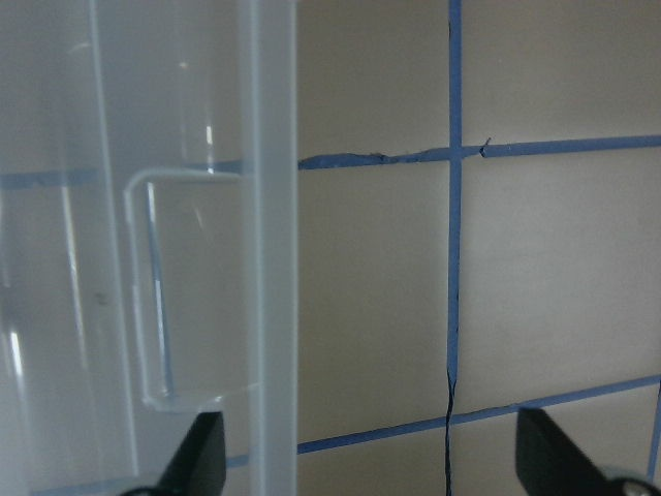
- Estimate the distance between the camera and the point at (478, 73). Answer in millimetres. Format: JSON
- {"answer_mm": 366}
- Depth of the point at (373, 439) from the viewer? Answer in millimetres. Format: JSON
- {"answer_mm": 422}
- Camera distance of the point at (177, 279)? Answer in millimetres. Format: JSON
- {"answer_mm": 350}
